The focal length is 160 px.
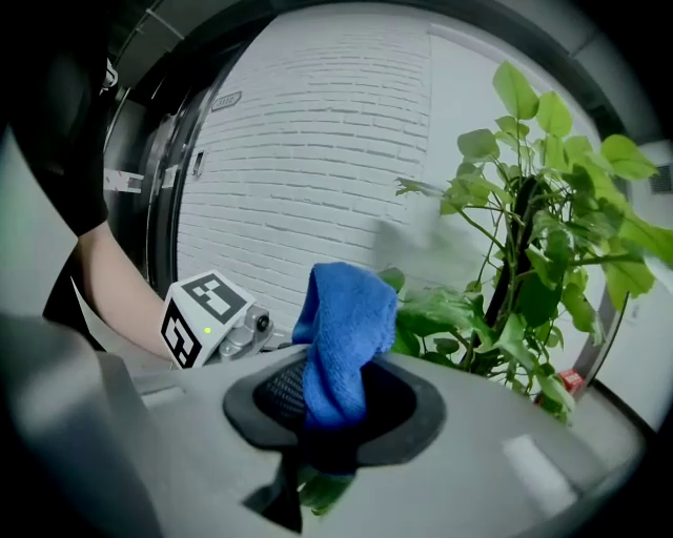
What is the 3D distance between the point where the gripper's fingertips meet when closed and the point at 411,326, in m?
0.123

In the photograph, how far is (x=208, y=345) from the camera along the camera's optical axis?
0.279 ft

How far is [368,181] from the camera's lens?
0.567 m

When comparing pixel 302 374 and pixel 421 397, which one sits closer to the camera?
pixel 421 397

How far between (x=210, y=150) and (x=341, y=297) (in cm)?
118.9

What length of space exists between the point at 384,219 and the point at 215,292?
582mm

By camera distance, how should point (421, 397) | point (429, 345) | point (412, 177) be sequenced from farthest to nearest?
1. point (429, 345)
2. point (412, 177)
3. point (421, 397)

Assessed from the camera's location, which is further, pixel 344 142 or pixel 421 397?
pixel 344 142

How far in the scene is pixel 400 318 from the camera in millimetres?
193

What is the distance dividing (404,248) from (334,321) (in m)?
0.573

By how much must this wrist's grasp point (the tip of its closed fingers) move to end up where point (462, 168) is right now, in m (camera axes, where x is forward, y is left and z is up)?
(0.194, -0.321, 0.310)

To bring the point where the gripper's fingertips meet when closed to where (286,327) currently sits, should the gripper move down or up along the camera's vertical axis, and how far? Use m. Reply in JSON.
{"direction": "down", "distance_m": 0.234}

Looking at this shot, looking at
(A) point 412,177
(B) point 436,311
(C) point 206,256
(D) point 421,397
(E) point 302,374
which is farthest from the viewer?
(C) point 206,256

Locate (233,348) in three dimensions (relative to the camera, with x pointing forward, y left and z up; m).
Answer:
(0.114, 0.090, -0.068)

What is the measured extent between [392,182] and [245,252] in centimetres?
73.5

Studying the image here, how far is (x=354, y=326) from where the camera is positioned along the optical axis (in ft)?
0.275

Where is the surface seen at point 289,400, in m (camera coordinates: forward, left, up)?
(0.072, 0.027, -0.073)

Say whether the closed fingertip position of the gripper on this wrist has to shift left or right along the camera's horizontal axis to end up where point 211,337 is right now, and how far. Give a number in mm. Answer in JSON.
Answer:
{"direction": "left", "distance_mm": 84}

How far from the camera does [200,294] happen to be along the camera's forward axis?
0.112 m

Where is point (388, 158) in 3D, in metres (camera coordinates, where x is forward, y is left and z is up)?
(0.537, -0.198, 0.443)

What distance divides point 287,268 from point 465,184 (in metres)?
0.717

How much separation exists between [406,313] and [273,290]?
664 millimetres

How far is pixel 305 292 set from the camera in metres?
0.692

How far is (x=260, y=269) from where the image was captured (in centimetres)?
71.6

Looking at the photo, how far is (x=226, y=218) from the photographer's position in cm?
70.4

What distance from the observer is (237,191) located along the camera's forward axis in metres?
0.670

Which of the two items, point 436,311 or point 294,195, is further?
point 294,195
